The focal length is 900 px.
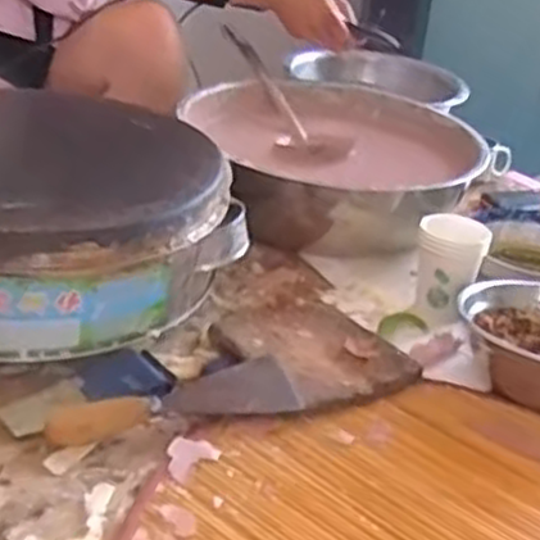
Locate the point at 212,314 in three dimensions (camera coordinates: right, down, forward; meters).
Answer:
(-0.056, 0.044, 0.893)

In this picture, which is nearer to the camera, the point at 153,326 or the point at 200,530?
the point at 200,530

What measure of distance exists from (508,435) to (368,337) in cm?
15.8

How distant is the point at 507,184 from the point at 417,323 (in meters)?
0.462

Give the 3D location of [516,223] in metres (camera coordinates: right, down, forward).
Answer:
(0.297, -0.055, 1.072)

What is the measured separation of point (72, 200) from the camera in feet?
2.444

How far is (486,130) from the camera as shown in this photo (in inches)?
87.54

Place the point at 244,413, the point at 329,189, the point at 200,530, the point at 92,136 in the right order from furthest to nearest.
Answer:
the point at 329,189, the point at 92,136, the point at 244,413, the point at 200,530

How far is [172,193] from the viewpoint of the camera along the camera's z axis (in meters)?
0.787

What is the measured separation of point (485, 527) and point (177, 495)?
8.71 inches

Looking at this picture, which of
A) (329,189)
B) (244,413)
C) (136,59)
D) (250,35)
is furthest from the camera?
(250,35)

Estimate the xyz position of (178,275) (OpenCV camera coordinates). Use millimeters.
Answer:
(-81, 4, 807)

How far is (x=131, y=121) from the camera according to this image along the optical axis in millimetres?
923

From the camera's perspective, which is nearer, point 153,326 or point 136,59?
point 153,326

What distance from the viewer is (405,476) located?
27.24 inches

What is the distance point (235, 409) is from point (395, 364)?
16.8 centimetres

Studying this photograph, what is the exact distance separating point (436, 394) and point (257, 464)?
0.620ft

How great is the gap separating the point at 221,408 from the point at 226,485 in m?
0.073

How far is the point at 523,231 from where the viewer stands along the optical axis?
107.0 centimetres

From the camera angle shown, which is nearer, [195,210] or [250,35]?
[195,210]

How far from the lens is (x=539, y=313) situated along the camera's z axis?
0.883 metres

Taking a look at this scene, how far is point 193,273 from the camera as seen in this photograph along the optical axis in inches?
32.68

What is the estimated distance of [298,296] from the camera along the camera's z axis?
92.9cm
